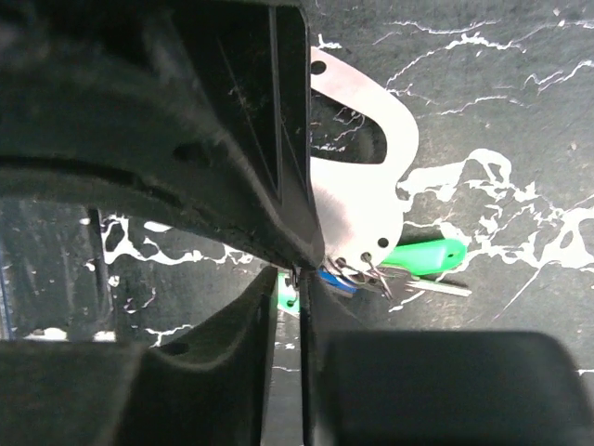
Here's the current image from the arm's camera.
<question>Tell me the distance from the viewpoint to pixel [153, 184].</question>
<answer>about 78 millimeters</answer>
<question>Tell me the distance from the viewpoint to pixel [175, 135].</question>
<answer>about 61 millimeters</answer>
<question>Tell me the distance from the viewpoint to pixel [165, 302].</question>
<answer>about 225 millimeters</answer>
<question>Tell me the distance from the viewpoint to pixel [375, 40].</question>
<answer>about 190 millimeters</answer>
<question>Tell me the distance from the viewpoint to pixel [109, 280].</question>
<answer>about 230 millimeters</answer>
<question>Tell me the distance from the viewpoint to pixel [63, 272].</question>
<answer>about 239 millimeters</answer>
